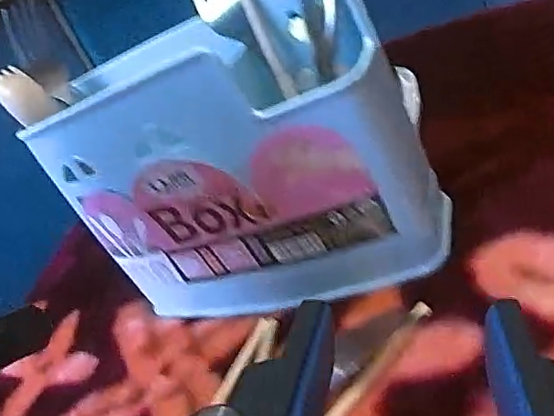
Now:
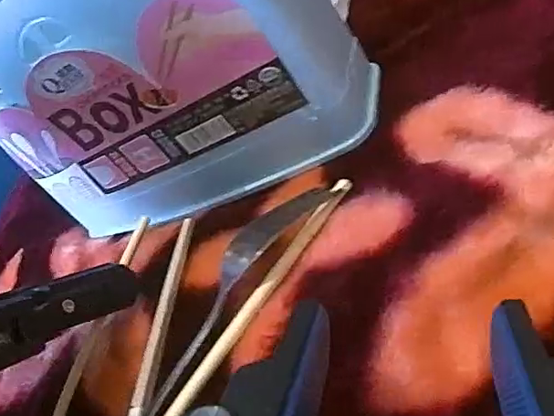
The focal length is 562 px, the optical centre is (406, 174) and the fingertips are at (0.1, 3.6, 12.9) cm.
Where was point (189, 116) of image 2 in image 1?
[285, 230]
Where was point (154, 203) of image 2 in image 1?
[234, 297]
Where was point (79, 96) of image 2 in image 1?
[185, 198]
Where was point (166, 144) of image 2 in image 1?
[258, 250]
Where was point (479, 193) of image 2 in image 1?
[543, 329]
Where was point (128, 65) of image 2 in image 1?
[238, 181]
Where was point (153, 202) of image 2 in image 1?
[233, 296]
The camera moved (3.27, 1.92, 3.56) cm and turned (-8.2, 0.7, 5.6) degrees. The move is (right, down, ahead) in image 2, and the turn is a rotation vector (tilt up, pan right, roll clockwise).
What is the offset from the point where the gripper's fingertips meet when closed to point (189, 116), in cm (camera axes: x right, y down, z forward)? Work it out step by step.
Match in image 1: (285, 230)
Lens distortion: too large to triangulate
Depth by eye: about 22.3 cm
Right of the camera: about -9.1 cm
Down from the camera: about -2.5 cm
From the fingertips = (right, down, depth) - fingertips = (-9.1, -2.5, 22.3) - (0.1, 3.6, 12.9) = (-9.2, -6.1, 9.4) cm
Between the fingers? no
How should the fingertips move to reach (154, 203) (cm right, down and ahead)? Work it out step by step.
Match in image 1: (234, 297)
Lens distortion: too large to triangulate
Depth by eye: about 25.8 cm
Right of the camera: about -12.4 cm
Down from the camera: about 1.4 cm
From the fingertips = (right, down, depth) - fingertips = (-12.4, 1.4, 25.8) - (0.1, 3.6, 12.9) = (-12.5, -2.2, 12.9) cm
Between the fingers? no
